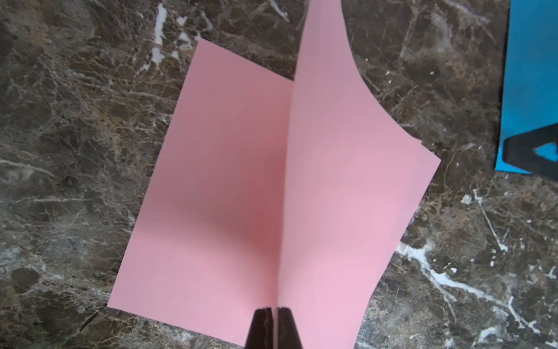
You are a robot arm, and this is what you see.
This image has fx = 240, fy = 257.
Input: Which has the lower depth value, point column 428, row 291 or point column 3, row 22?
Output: point column 3, row 22
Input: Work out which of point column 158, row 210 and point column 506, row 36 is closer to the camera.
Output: point column 158, row 210
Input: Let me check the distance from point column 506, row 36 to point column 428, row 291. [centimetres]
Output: 21.8
